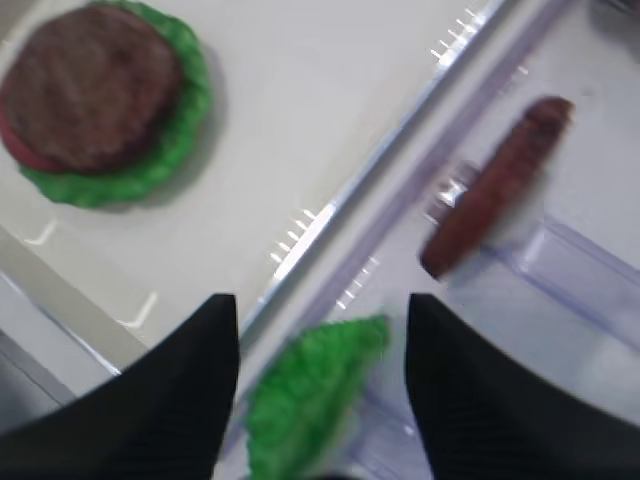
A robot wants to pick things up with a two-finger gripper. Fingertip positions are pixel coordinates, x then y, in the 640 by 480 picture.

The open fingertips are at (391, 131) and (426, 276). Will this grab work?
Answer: No

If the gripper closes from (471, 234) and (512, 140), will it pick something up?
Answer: No

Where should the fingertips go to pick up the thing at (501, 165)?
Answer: [[449, 158], [536, 218]]

